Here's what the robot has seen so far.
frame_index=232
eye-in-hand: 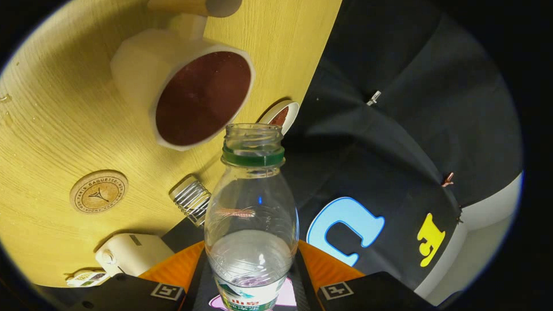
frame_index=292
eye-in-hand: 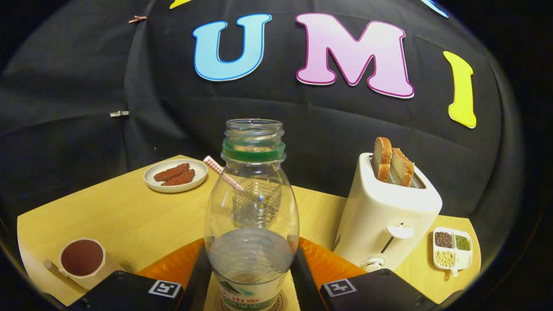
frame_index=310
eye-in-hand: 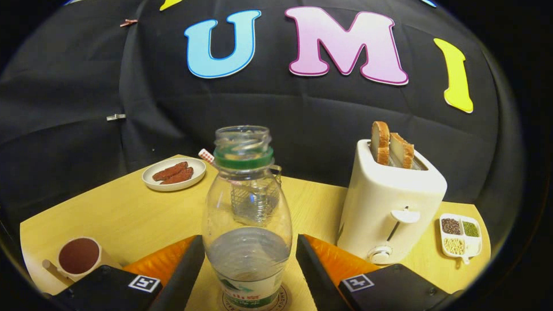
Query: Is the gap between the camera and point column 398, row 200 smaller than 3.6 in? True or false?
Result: False
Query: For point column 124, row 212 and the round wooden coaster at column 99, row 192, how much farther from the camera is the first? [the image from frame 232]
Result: 3.4 in farther.
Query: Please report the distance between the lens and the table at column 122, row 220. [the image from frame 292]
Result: Approximately 11.6 in.
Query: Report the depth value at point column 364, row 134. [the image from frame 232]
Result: 35.6 in or so.
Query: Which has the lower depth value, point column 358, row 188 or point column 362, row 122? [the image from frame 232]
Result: Point column 358, row 188 is closer.
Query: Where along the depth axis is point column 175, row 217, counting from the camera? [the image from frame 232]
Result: It's roughly 19.4 in from the lens.
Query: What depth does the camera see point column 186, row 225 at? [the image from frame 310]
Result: Estimated at 12.5 in.
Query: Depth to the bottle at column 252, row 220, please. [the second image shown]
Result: I'd say 3.5 in.
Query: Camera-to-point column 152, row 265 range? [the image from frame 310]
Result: Somewhere near 2.9 in.
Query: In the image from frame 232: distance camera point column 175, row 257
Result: It's about 3.7 in away.
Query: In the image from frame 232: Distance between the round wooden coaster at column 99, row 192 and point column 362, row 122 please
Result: About 41.8 in.
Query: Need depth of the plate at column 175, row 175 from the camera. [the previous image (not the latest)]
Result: About 20.5 in from the camera.
